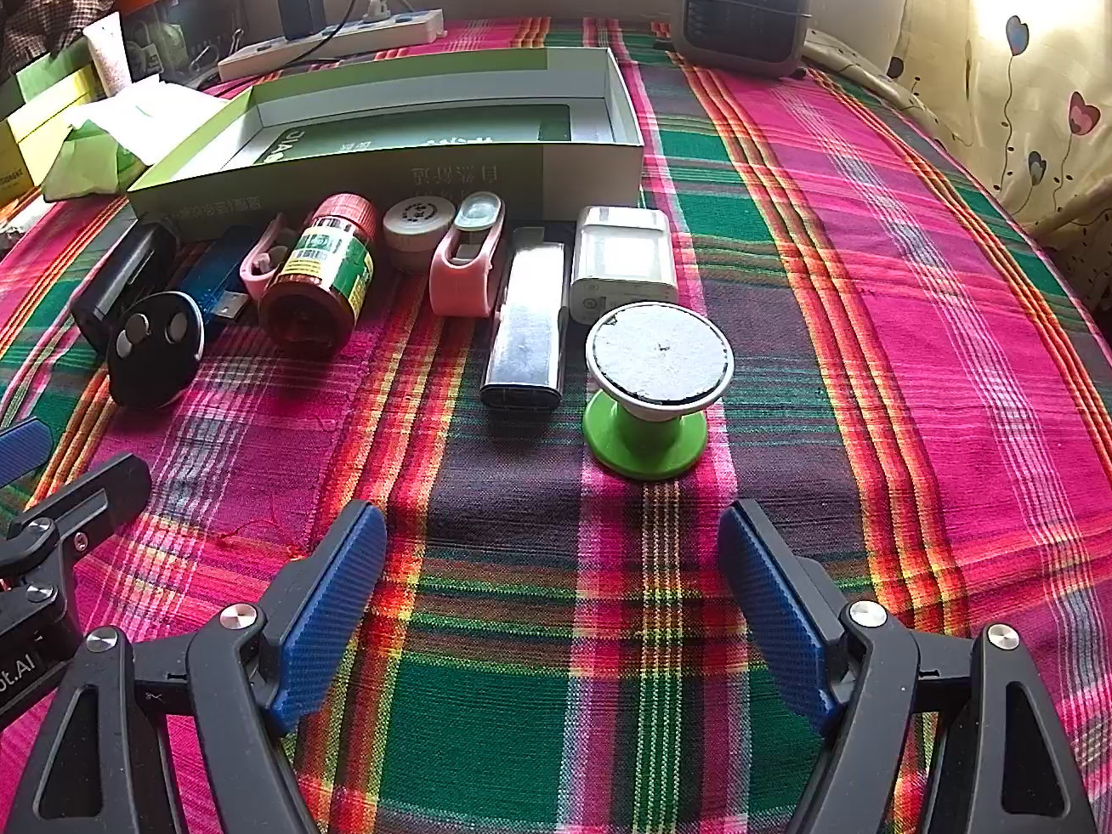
**When the black round fob is dragged toward the photo's centre, which side of it leads, right or left?**
right

**Seen through the front of a slide of this image, which side holds the black round fob, left or right?**
left

**To shift the view from the red bottle at column 320, row 278 toward the white charger, should the camera pan right or left?**
right

**After rotating the image 180 degrees, does the red bottle at column 320, row 278 appear to the left of the silver bar?**
no

